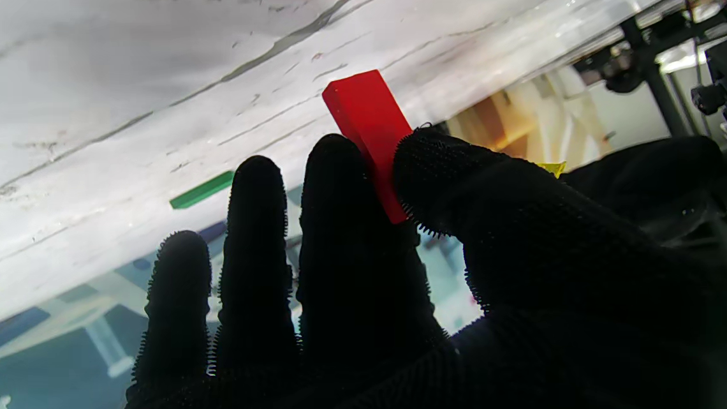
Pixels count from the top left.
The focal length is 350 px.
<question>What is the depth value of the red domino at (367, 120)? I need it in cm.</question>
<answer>approx. 10.8 centimeters</answer>
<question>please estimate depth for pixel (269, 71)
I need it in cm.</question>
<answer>approx. 10.5 centimeters</answer>
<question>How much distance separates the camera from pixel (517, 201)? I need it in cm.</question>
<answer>approx. 6.9 centimeters</answer>
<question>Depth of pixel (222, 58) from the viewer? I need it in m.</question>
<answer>approx. 0.085 meters</answer>
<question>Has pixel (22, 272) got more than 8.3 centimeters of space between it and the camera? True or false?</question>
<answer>true</answer>
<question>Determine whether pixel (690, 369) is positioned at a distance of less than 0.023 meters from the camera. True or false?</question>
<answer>false</answer>
